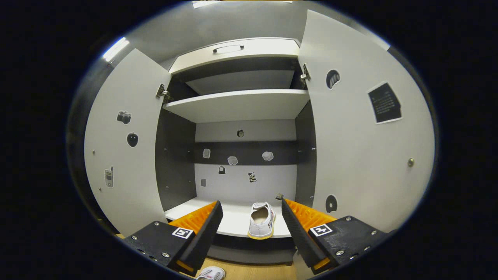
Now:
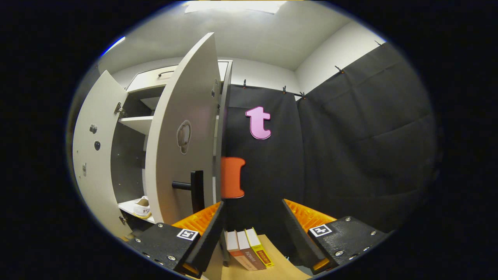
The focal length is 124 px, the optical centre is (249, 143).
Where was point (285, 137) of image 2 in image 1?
hidden
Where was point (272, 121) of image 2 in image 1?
hidden
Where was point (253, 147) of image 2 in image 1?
hidden
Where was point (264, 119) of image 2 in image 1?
hidden
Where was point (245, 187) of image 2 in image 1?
hidden
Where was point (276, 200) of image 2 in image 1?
hidden
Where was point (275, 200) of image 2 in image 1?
hidden
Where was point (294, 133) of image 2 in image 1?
hidden
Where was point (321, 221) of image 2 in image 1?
on the gripper
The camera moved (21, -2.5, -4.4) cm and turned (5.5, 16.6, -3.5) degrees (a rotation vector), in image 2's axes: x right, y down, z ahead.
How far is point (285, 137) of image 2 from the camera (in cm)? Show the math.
Same point in image 1: hidden, so can't triangulate
Depth by eye: about 90.5 cm
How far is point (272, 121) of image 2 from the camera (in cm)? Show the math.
Same point in image 1: hidden, so can't triangulate
Depth by eye: about 94.5 cm
